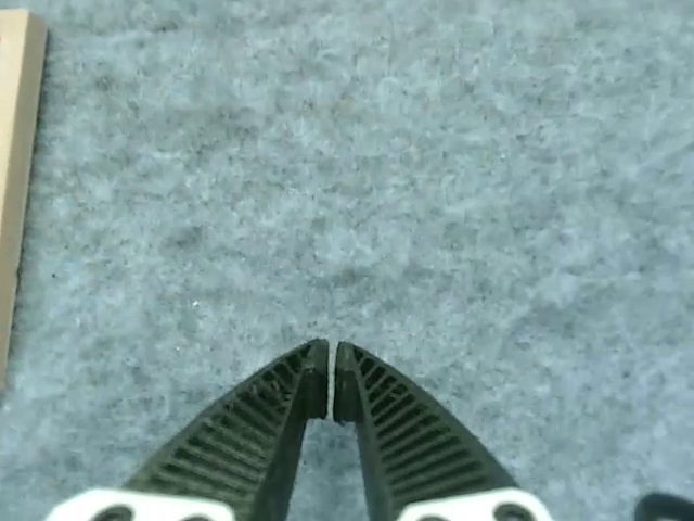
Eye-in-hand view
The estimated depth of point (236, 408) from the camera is 10.0 cm.
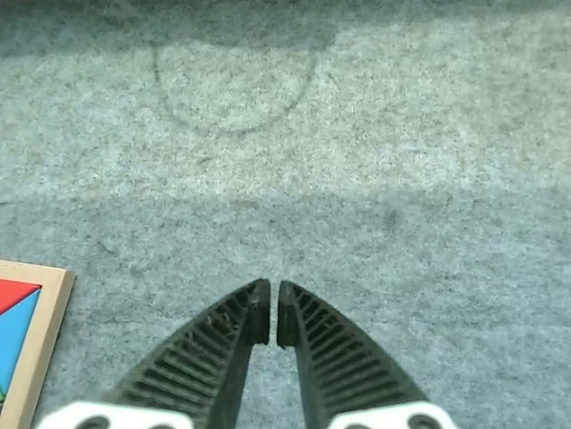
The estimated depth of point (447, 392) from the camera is 17.1 cm.
